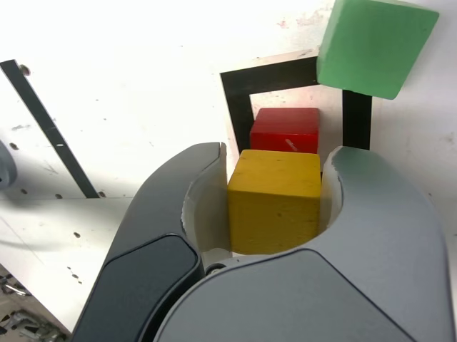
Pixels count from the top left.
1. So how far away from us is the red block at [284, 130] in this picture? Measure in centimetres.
16.9 cm
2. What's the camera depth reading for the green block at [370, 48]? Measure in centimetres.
12.9 cm
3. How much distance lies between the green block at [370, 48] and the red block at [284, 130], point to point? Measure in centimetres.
6.1 cm
